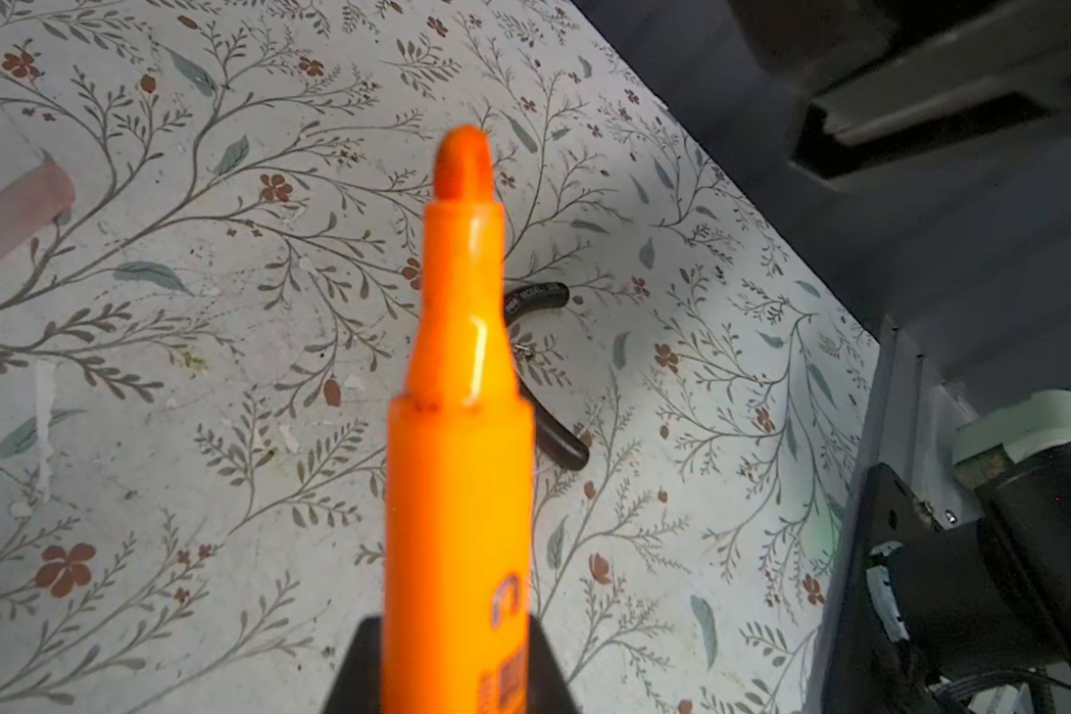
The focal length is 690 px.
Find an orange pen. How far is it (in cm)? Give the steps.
Location: (453, 633)
Edge pixels: (386, 499), (531, 503)
Size in pixels = √((531 - 386)² + (503 - 499)²) = 145 px
Physical size ≈ 1.4 cm
Distance = focal length × physical size / size in pixels = 690 × 1.4 / 145 = 6.7 cm
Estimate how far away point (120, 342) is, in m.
0.230
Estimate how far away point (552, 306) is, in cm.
35.8
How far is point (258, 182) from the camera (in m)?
0.302
